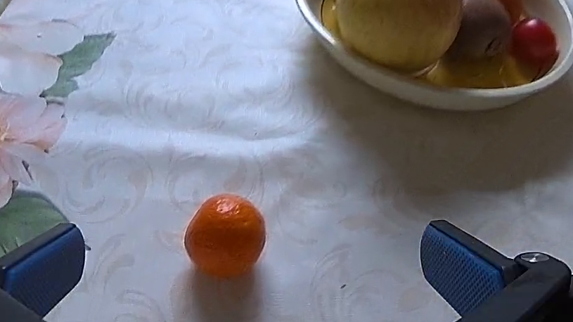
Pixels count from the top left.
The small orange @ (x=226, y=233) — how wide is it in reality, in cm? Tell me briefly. For the small orange @ (x=226, y=233), the width is 3.2 cm.
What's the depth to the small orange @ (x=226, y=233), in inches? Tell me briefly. The small orange @ (x=226, y=233) lies at roughly 8.4 in from the camera.
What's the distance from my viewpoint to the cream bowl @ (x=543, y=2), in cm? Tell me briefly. The range from the camera to the cream bowl @ (x=543, y=2) is 33.5 cm.
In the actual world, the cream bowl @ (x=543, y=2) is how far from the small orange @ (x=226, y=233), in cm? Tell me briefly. From the cream bowl @ (x=543, y=2) to the small orange @ (x=226, y=233) it is 28.4 cm.
